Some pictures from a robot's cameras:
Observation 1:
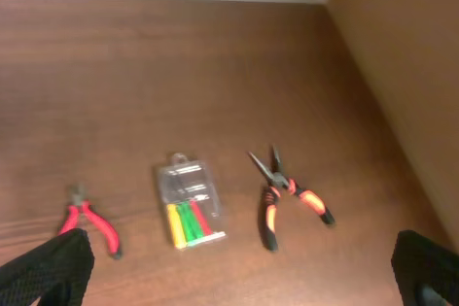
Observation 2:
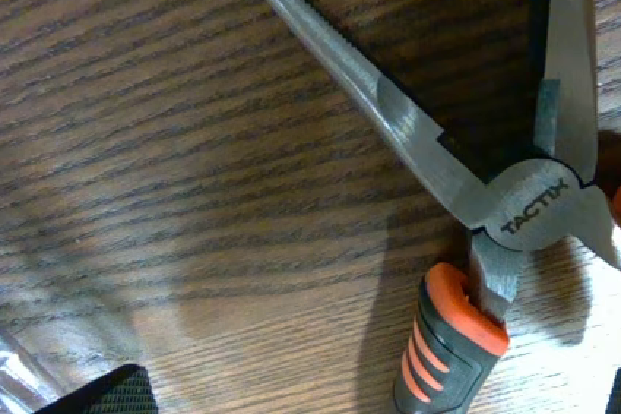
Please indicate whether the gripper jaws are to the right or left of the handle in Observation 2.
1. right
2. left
2. left
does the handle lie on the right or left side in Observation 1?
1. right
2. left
2. left
